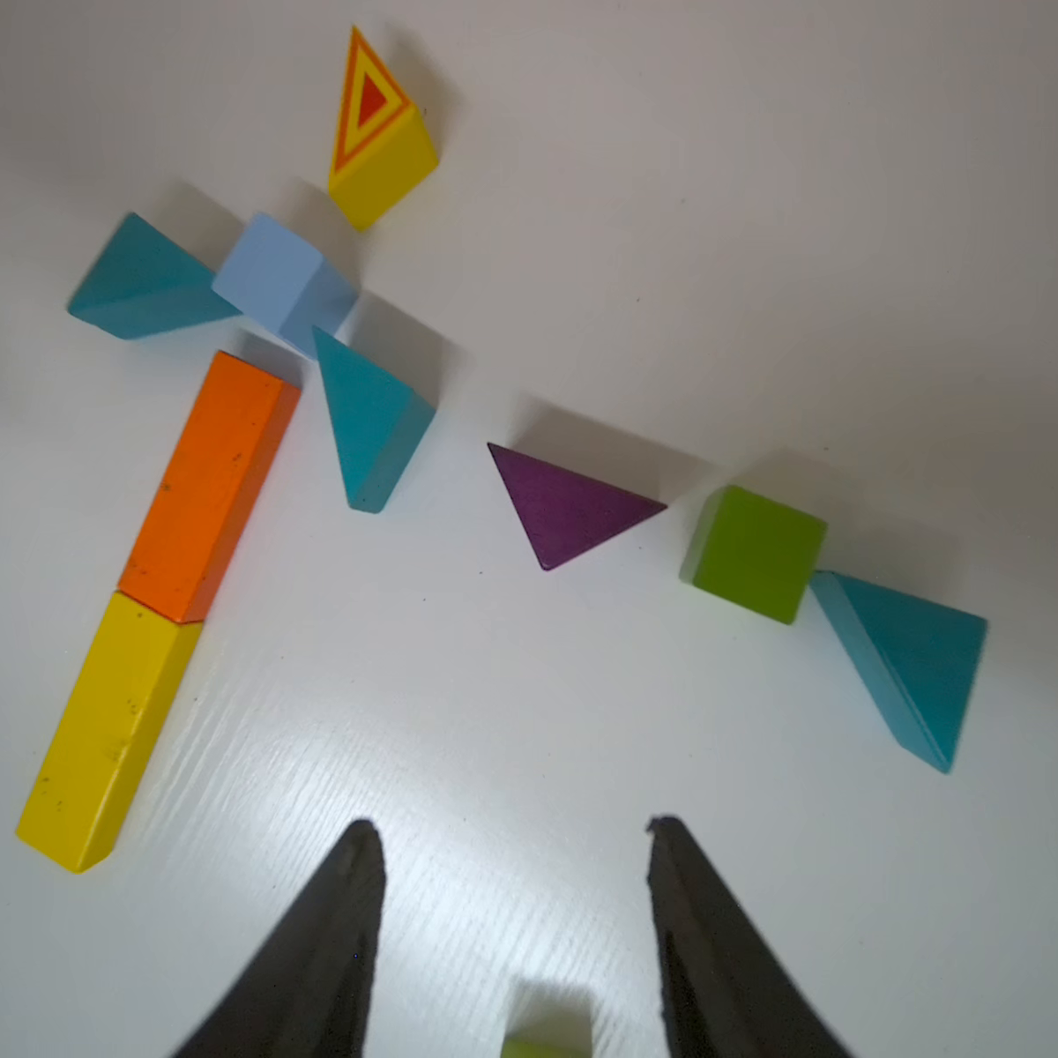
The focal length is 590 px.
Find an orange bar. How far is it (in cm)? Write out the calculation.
Pixel: (241, 413)
Edges: (156, 612), (259, 370)
Size in the image = √((259 - 156)² + (612 - 370)²) = 263 px
True size ≈ 8.8 cm
Depth = focal length · true size / size in the image = 590 · 8.8 / 263 = 19.7 cm
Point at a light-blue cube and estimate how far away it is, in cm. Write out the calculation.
Pixel: (282, 284)
Edges: (261, 323), (313, 247)
Size in the image = √((313 - 261)² + (323 - 247)²) = 92 px
True size ≈ 2.9 cm
Depth = focal length · true size / size in the image = 590 · 2.9 / 92 = 18.6 cm
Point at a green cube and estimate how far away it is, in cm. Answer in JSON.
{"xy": [752, 556], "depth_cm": 17.1}
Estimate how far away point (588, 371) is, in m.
0.207
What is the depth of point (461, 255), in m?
0.215
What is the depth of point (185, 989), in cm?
21.1
